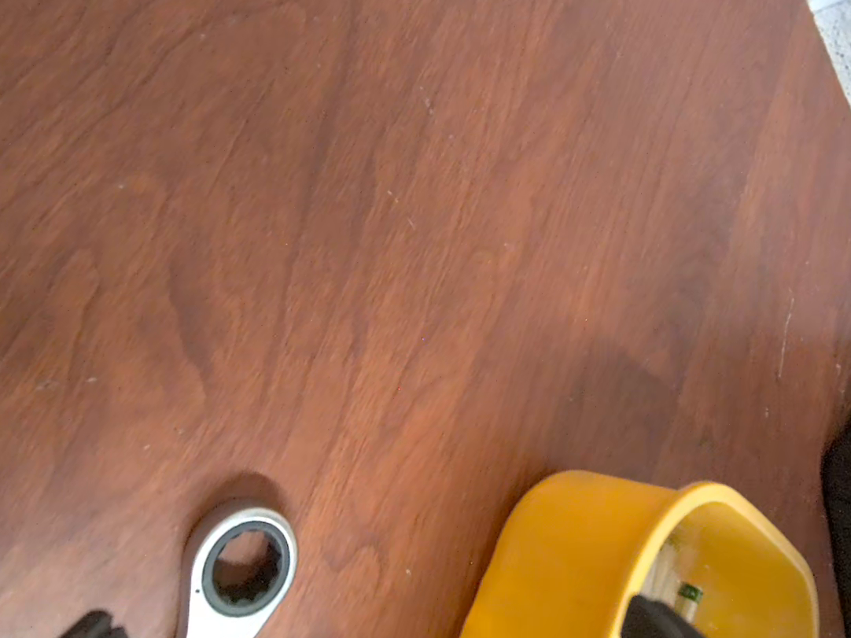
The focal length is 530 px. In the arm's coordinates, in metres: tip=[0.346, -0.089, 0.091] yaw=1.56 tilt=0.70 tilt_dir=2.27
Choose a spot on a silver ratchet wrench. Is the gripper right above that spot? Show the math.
Silver ratchet wrench: pixel (226, 611)
Where the gripper would land: (248, 488)
Offset right in the picture: about -0.009 m
Offset up in the picture: about -0.028 m
Picture right, in the arm's axes = (cos(yaw), sin(yaw)) = (cos(1.56), sin(1.56)) = (0.011, 1.000)
Picture up, in the arm's axes = (-sin(yaw), cos(yaw)) = (-1.000, 0.011)
Move = offset right * picture right + offset up * picture up = -0.009 * (0.011, 1.000) + (-0.028) * (-1.000, 0.011) = (0.028, -0.009) m
Target = tip + move = (0.346, -0.089) + (0.028, -0.009) = (0.374, -0.098) m
Length of the move = sqrt(0.028^2 + (-0.009)^2) = 0.029 m
Lined up (within 0.02 m)? 0.029 >= 0.02, so no
